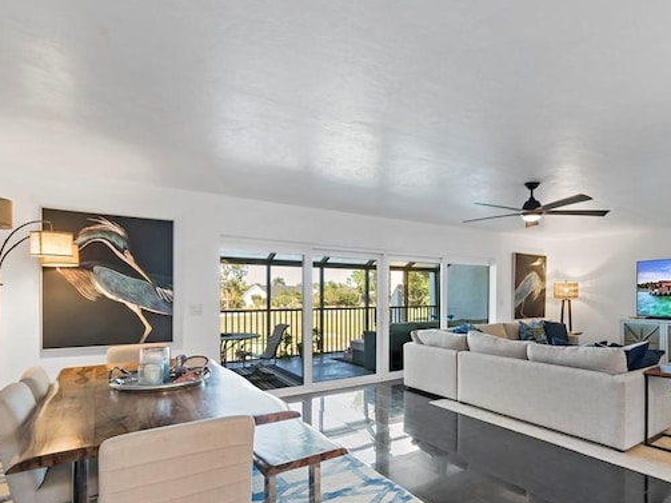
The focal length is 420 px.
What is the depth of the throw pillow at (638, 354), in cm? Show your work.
Endpoints: (635, 343), (635, 370)
Physical size ≈ 23.9 cm
Size in pixels = 370 - 343 = 27 px
Distance = focal length × physical size / size in pixels = 420 × 23.9 / 27 = 371.8 cm
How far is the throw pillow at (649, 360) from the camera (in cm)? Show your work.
Endpoints: (637, 368), (664, 351)
Physical size ≈ 30.1 cm
Size in pixels = √((664 - 637)² + (368 - 351)²) = 32 px
Distance = focal length × physical size / size in pixels = 420 × 30.1 / 32 = 395.1 cm
